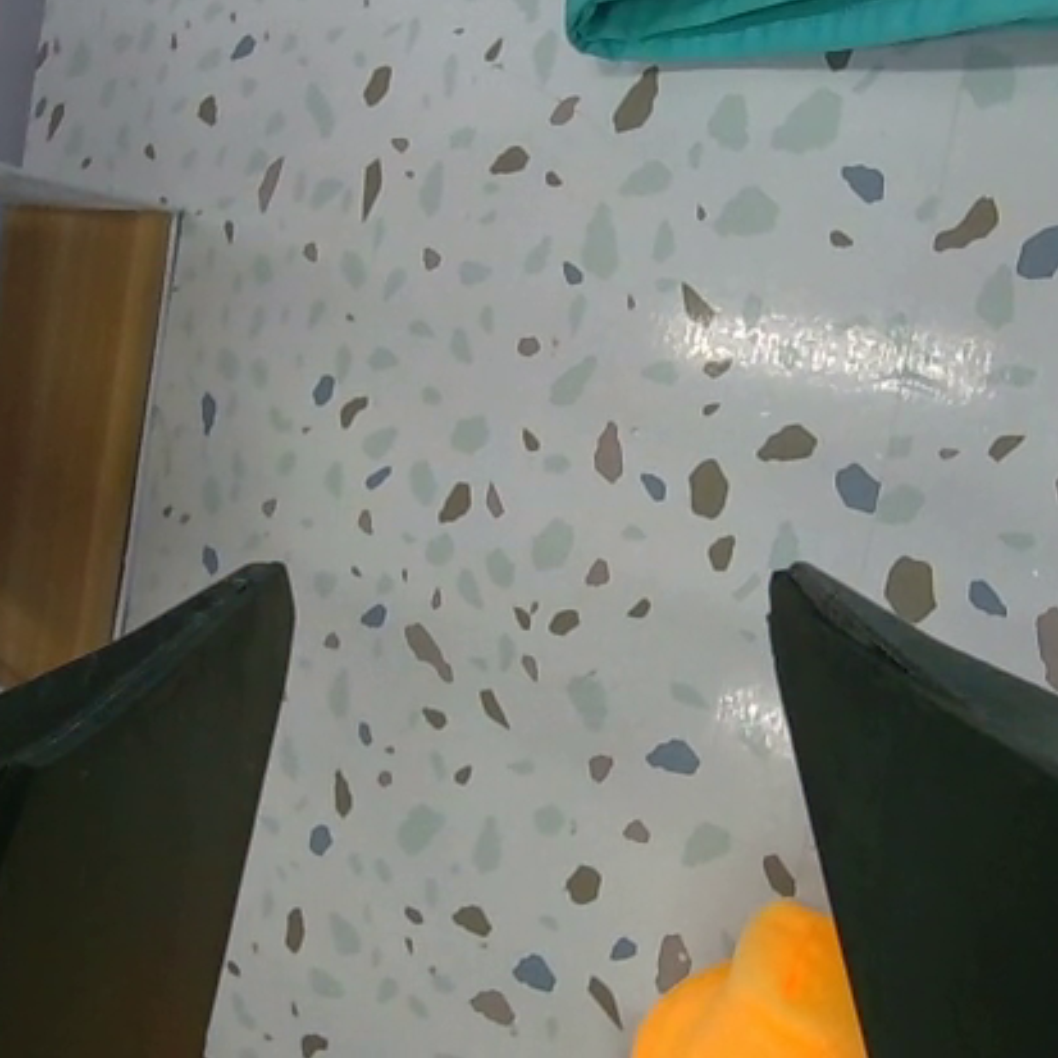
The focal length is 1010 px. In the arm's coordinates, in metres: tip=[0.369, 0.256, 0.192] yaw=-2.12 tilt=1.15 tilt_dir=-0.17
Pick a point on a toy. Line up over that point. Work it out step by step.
Toy: pixel (774, 1002)
Going straight down, the gripper lands at: (924, 590)
Gap right in the picture ≈ -0.015 m
Gap up in the picture ≈ -0.094 m
Picture right, in the arm's axes = (cos(yaw), sin(yaw)) = (cos(-2.12), sin(-2.12)) = (-0.522, -0.853)
Picture up, in the arm's axes = (-sin(yaw), cos(yaw)) = (0.853, -0.522)
Move = gap right × picture right + gap up × picture up = -0.015 × (-0.522, -0.853) + (-0.094) × (0.853, -0.522) = (-0.072, 0.062) m
Goal = tip + move = (0.369, 0.256) + (-0.072, 0.062) = (0.297, 0.318) m
Distance to move = √((-0.072)² + 0.062²) = 0.095 m
Lined up before the move (within 0.02 m)? 0.095 ≥ 0.02, so no
